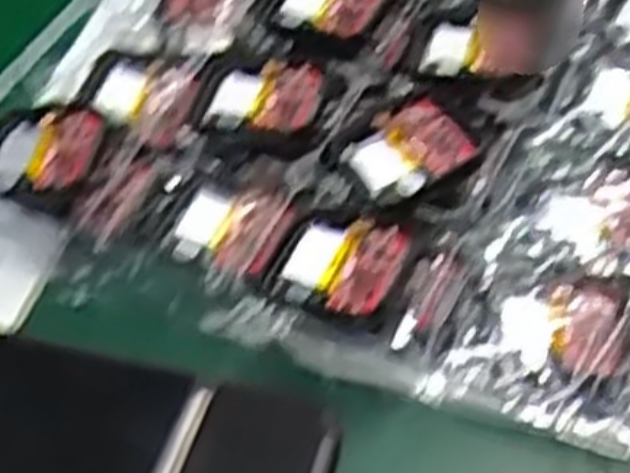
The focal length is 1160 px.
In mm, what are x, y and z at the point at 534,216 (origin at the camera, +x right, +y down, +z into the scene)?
(68, -6, 353)

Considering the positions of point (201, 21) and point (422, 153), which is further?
point (201, 21)

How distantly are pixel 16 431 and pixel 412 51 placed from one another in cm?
18.6

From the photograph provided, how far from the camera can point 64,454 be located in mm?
326

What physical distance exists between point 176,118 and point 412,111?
0.087 metres

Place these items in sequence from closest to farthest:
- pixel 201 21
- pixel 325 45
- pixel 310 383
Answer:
1. pixel 310 383
2. pixel 325 45
3. pixel 201 21

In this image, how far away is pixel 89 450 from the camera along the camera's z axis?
1.070ft

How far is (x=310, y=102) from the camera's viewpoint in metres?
0.380

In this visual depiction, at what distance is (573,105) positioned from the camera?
0.384 meters

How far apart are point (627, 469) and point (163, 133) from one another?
201 mm

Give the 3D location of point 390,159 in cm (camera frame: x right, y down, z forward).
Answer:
(2.4, -2.4, 36.5)

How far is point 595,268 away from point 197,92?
0.152 m

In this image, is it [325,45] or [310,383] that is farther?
[325,45]

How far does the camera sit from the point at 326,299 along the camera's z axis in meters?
0.333

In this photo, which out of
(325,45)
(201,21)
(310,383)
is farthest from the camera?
(201,21)

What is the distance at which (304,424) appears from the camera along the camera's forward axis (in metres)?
0.328

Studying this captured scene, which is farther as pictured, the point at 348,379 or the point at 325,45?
the point at 325,45

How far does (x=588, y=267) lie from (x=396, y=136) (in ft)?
0.247

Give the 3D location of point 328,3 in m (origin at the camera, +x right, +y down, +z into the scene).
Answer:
(0.005, -0.084, 0.419)

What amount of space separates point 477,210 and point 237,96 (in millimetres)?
97

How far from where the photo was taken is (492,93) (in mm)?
374

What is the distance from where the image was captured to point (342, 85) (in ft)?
1.293

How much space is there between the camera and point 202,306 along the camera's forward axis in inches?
13.85
